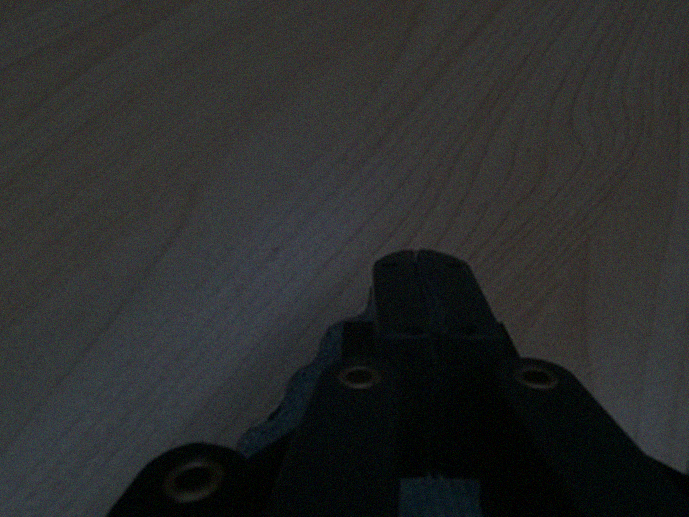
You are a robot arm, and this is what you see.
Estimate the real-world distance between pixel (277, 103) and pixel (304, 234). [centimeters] The distance of pixel (277, 103) from pixel (304, 234) is about 4.8 cm.
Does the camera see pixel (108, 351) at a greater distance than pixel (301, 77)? No.
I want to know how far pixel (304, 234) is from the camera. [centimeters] Along the camera's viewing axis, pixel (304, 234) is 14.1 cm out.
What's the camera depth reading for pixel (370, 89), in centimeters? The camera is separated from pixel (370, 89) by 17.0 cm.
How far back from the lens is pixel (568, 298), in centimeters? The range from the camera to pixel (568, 298) is 14.0 cm.
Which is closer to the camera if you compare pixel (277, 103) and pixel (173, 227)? From the camera's viewpoint, the closer of pixel (277, 103) and pixel (173, 227) is pixel (173, 227).
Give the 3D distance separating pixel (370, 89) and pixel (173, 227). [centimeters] The direct distance between pixel (370, 89) and pixel (173, 227) works out to 7.9 cm.
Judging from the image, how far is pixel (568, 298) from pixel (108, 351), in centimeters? Straight-line distance, pixel (568, 298) to pixel (108, 351): 11.8 cm.
